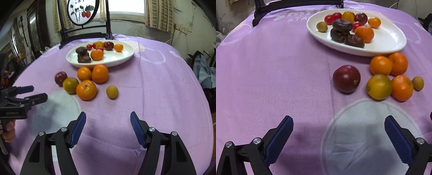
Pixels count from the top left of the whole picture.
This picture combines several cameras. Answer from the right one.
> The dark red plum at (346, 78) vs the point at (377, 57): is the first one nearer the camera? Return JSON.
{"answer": true}
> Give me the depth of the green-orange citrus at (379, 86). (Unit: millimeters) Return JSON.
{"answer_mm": 143}
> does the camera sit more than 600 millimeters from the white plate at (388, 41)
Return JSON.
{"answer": false}
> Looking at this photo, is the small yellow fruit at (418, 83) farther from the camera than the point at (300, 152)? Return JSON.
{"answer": true}
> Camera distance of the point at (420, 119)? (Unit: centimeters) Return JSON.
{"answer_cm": 13.5}
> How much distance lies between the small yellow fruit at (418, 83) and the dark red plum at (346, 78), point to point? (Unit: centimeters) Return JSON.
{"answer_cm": 14.2}
